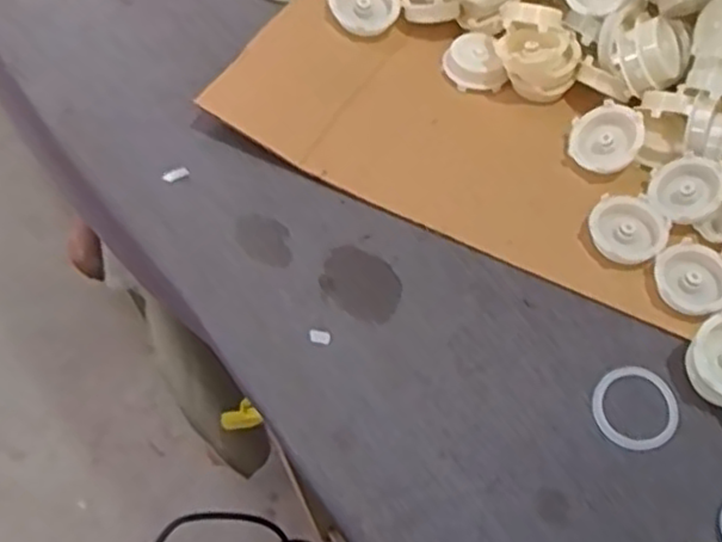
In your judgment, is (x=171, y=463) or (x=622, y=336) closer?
(x=622, y=336)

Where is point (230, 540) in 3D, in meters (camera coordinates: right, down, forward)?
(-0.203, 0.431, 1.190)

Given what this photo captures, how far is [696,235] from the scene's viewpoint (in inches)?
20.99

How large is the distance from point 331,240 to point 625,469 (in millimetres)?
263

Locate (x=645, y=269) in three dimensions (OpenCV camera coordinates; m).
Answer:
(0.211, -0.002, 0.522)

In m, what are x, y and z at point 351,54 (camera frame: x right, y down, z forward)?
(-0.005, -0.182, 0.644)

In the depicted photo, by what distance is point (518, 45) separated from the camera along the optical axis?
61.2cm

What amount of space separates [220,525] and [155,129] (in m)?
0.780

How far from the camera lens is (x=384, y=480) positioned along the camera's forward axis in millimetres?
448

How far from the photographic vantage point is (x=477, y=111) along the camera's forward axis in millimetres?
624

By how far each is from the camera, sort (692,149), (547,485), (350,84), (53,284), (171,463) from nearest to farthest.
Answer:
(547,485), (692,149), (350,84), (171,463), (53,284)

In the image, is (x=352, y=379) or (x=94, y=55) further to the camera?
(x=94, y=55)

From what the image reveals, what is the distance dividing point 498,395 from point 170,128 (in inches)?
13.33

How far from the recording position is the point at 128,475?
1230 millimetres

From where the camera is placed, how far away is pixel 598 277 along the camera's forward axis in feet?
1.706

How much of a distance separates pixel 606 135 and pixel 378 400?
28.2 centimetres

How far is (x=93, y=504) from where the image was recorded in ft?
3.976

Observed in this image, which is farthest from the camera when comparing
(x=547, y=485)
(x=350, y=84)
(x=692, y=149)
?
(x=350, y=84)

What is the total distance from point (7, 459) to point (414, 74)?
3.242 ft

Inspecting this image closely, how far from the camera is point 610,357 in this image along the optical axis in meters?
0.487

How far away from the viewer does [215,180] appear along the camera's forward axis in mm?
589

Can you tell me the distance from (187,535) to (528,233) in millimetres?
838

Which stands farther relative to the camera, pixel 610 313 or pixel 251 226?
pixel 251 226
